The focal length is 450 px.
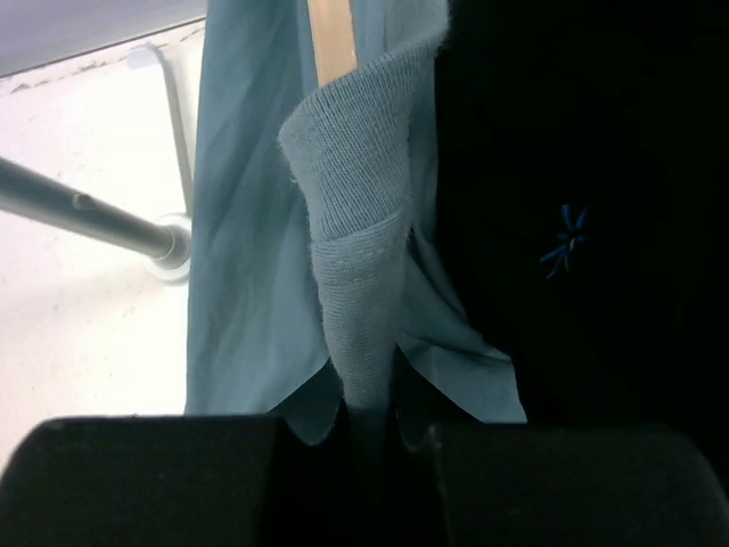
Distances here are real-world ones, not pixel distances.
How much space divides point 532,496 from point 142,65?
46.9cm

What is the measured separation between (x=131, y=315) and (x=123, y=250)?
0.059m

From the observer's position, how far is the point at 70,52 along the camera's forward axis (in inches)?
16.96

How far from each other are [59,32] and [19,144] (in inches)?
4.57

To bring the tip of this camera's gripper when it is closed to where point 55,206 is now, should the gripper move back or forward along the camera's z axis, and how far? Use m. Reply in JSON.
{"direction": "forward", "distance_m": 0.082}

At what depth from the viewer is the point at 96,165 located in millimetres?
409

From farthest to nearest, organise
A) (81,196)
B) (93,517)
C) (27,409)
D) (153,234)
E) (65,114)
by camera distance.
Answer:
(65,114), (27,409), (153,234), (81,196), (93,517)

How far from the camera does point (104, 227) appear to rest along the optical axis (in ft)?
0.882

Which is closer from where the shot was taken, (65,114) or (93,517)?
(93,517)

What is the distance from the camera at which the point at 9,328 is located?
0.399 metres

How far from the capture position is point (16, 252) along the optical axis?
409mm

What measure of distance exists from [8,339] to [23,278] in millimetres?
55

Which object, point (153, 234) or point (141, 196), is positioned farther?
point (141, 196)

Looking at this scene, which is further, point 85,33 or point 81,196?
point 85,33

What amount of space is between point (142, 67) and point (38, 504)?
0.454 m

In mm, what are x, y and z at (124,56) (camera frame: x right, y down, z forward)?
(-237, -214, 422)

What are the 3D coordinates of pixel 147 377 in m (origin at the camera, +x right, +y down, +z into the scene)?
(-0.191, 0.082, 0.375)

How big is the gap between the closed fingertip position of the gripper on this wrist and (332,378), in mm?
48

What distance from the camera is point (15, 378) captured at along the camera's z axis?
15.43 inches

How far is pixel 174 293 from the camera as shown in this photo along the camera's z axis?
0.359 metres

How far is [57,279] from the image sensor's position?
0.399 meters

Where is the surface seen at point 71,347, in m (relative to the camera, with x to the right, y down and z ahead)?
(-0.265, 0.058, 0.389)

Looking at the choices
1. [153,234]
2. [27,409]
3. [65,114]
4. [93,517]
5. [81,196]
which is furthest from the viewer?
[65,114]

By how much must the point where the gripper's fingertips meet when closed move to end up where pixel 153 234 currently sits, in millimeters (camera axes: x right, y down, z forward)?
(-154, -51, 166)

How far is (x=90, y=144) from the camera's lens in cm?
41.3

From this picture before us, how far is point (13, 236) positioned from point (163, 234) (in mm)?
199

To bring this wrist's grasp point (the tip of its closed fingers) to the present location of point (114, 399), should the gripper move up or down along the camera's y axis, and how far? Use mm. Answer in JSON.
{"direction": "down", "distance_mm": 83}
